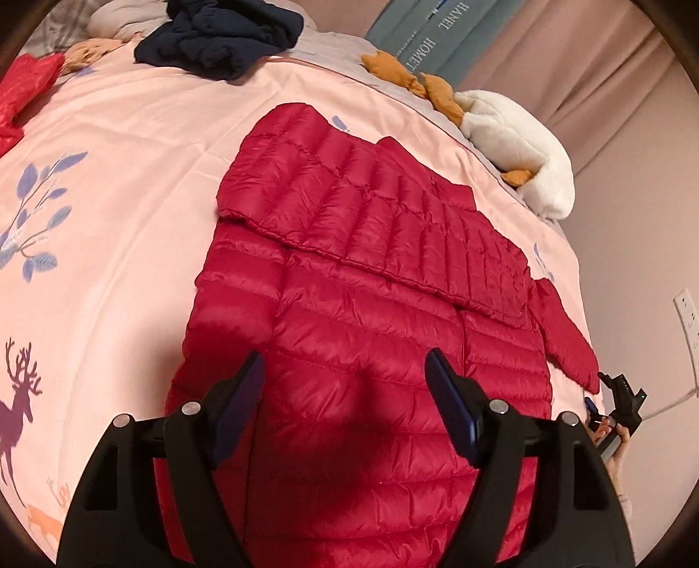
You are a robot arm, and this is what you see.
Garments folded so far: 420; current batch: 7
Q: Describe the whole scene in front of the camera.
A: A red quilted puffer garment is spread out on a bed with a pale peach sheet printed with leaves and deer. A dark folded garment, a white plush item and some mustard-coloured fabric lie towards the far side, near a curtain. Black gripper fingers reach in from the bottom, and another gripper held by a hand is at the right.
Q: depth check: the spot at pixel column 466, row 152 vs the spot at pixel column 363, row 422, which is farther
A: The spot at pixel column 466, row 152
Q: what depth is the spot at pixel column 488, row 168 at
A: 561mm
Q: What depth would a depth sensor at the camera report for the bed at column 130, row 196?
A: 180mm
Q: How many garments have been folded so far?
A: 420 garments
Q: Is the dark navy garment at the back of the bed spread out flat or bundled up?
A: It is bundled up in a loosely folded pile.
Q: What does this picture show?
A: It shows a gripper's view of a red quilted garment laid out on a bed with a patterned sheet.
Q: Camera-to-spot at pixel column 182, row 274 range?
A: 176mm
